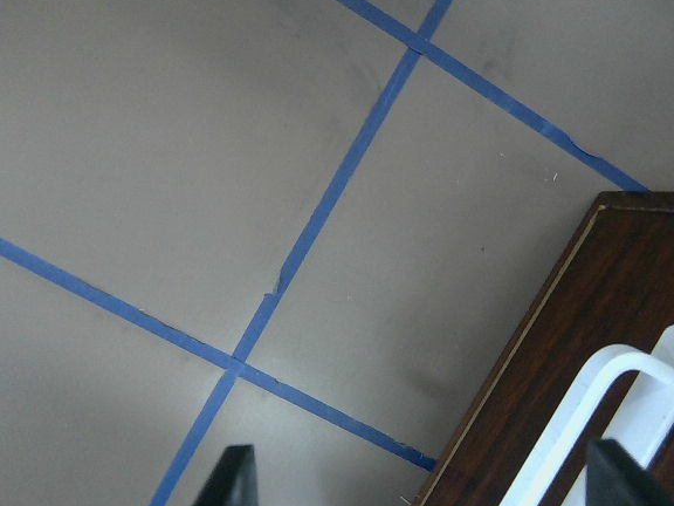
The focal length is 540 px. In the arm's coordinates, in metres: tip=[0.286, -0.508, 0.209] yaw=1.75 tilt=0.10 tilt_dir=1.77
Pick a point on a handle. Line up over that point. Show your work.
Handle: at (672, 370)
Going straight down, the gripper lands at: (364, 312)
Offset right in the picture ≈ 0.114 m
Offset up in the picture ≈ 0.004 m
Picture right, in the arm's axes = (cos(yaw), sin(yaw)) = (cos(1.75), sin(1.75)) = (-0.178, 0.984)
Picture up, in the arm's axes = (-sin(yaw), cos(yaw)) = (-0.984, -0.178)
Move = offset right × picture right + offset up × picture up = 0.114 × (-0.178, 0.984) + 0.004 × (-0.984, -0.178) = (-0.024, 0.111) m
Goal = tip + move = (0.286, -0.508) + (-0.024, 0.111) = (0.262, -0.397) m
Length of the move = √((-0.024)² + 0.111²) = 0.114 m
Lined up already (within 0.02 m)? 0.114 ≥ 0.02, so no
